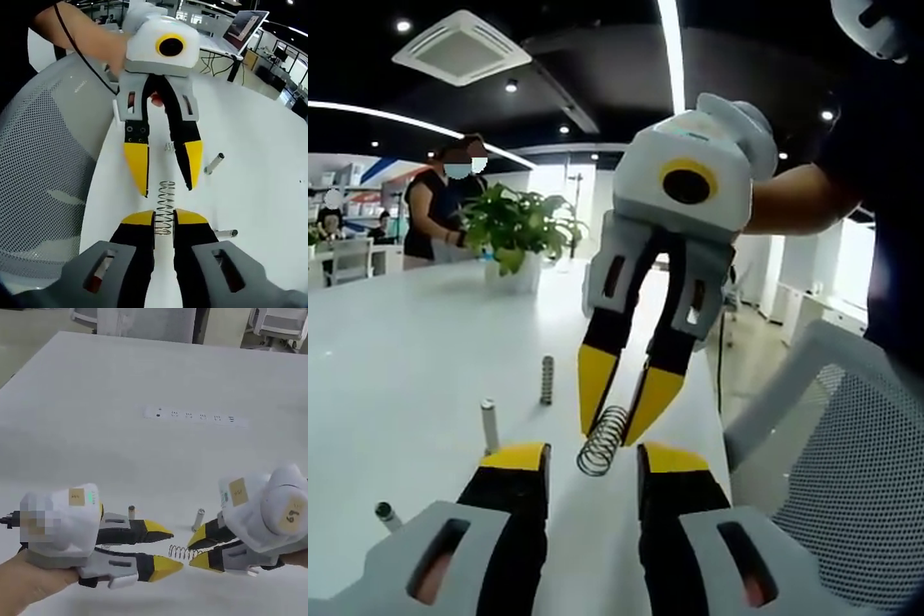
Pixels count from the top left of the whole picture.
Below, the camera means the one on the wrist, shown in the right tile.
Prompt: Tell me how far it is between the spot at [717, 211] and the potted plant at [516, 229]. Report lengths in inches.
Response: The potted plant at [516, 229] lies at a distance from the spot at [717, 211] of about 27.0 inches.

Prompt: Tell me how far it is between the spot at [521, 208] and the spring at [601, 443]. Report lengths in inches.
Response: The spring at [601, 443] lies at a distance from the spot at [521, 208] of about 28.5 inches.

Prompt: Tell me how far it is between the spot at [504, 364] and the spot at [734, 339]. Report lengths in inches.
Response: The spot at [734, 339] lies at a distance from the spot at [504, 364] of about 125.8 inches.

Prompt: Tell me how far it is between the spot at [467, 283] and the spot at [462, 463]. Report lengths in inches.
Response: The spot at [462, 463] lies at a distance from the spot at [467, 283] of about 30.9 inches.

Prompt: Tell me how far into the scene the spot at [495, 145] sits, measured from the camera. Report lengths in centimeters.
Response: The distance between the lens and the spot at [495, 145] is 446.2 centimeters.

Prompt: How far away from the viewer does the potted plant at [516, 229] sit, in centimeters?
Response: The potted plant at [516, 229] lies at roughly 70.5 centimeters from the camera.

